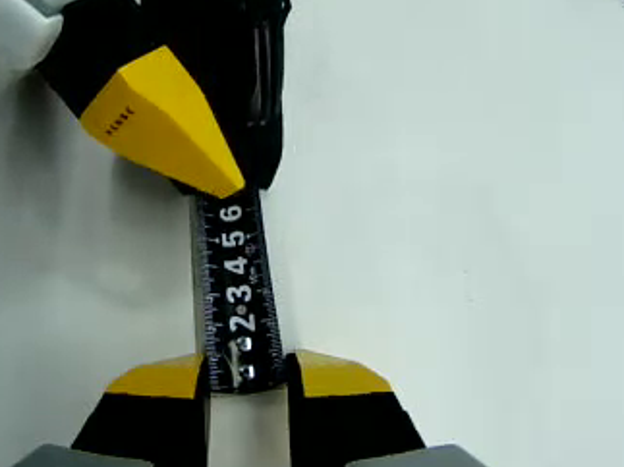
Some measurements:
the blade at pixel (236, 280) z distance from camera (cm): 13
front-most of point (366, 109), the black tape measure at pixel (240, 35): black tape measure at pixel (240, 35)
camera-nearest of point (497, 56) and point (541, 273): point (541, 273)
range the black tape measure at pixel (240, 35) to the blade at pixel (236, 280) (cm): 8
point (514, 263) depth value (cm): 16
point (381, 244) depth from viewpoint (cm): 16
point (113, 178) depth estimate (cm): 15
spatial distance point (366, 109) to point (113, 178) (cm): 12
